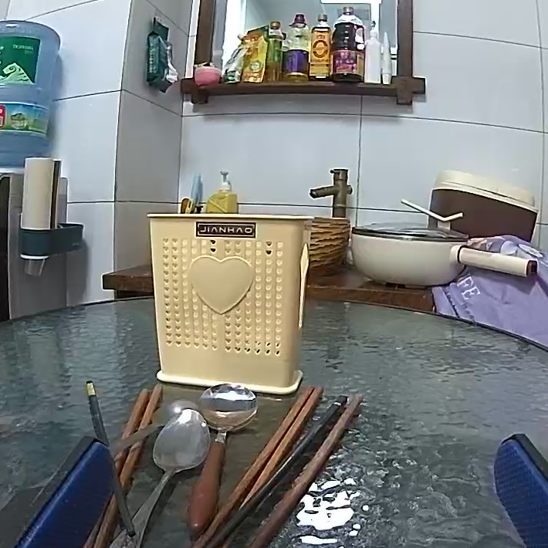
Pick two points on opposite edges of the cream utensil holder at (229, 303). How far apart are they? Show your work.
True size ≈ 13.4 cm
Edge pixels: (155, 300), (301, 305)
Size in pixels = sqrt((301 - 155)^2 + (305 - 300)^2) = 146 px
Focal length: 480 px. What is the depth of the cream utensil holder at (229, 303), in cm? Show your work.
Distance from the camera = focal length * true size / size in pixels = 480 * 13.4 / 146 = 44.1 cm
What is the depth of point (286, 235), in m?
0.391
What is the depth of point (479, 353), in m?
0.571
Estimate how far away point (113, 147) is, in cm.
112.9
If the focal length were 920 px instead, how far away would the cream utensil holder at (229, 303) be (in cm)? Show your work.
Distance from the camera = focal length * true size / size in pixels = 920 * 13.4 / 146 = 84.4 cm
